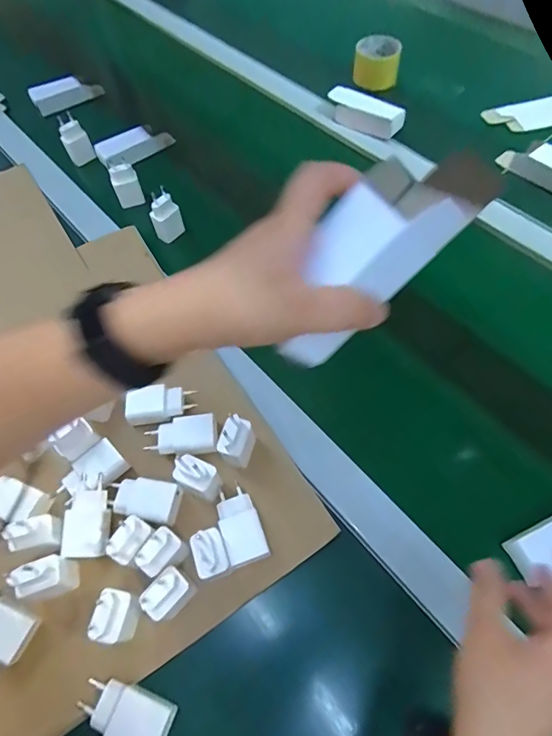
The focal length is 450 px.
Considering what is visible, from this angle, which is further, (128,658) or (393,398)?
(393,398)

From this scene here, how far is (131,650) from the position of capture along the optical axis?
16.00 inches

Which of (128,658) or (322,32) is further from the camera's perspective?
(322,32)

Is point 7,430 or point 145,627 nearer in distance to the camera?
point 7,430

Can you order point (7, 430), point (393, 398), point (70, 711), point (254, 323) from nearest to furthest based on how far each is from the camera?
1. point (254, 323)
2. point (7, 430)
3. point (70, 711)
4. point (393, 398)

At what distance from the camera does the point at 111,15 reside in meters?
1.041

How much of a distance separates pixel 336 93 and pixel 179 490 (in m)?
0.700

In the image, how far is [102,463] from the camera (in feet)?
1.537

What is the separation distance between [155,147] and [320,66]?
0.945 meters

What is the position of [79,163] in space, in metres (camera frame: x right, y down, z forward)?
(-0.344, -0.358, 0.781)

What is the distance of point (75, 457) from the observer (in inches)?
18.49

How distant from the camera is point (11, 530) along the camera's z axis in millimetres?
396

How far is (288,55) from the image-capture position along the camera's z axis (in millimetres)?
1392

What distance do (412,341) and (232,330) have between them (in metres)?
0.410

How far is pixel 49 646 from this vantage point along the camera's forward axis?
1.357 feet

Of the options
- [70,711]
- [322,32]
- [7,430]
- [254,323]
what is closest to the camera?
[254,323]

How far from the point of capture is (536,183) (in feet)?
2.261

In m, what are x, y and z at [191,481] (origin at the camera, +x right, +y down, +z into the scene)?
(-0.082, 0.109, 0.431)

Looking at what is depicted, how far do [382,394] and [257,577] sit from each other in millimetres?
287

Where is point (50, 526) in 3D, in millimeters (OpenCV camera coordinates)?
(-214, 151, 423)

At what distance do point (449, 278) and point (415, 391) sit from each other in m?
0.273

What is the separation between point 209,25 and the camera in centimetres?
123.7

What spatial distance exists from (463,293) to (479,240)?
0.311 ft
